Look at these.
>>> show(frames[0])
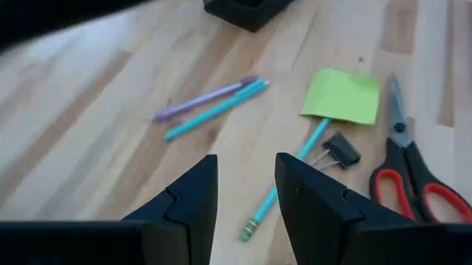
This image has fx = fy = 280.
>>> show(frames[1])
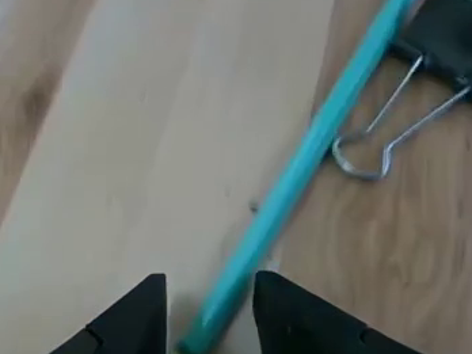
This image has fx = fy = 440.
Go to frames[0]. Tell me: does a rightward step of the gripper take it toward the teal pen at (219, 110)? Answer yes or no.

no

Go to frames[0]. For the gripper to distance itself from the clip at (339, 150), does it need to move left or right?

left

